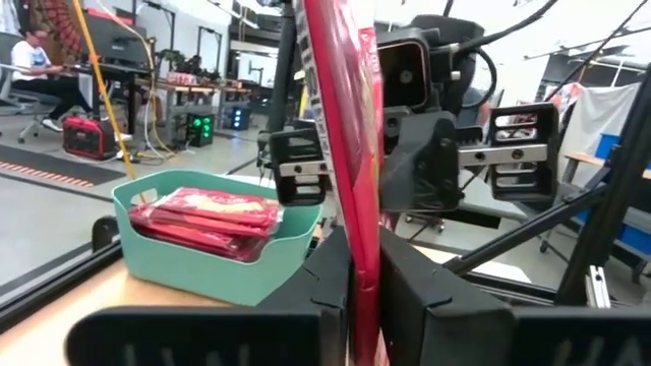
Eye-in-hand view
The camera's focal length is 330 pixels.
From the camera's viewpoint, is the surface at (84, 198) closer in than the surface at (116, 42)? Answer yes or no. Yes.
What is the Euclidean distance between the surface at (84, 198) and the surface at (120, 229)? Measure in m. Just the number. 2.67
Along the viewing direction, how far away is the surface at (120, 229)? Measure in m. Just the number. 0.43
Give me the depth of the surface at (175, 67). Measure in m. Just the number. 4.61
Work out whether the surface at (587, 108) or the surface at (455, 68) is the more distant one. surface at (587, 108)
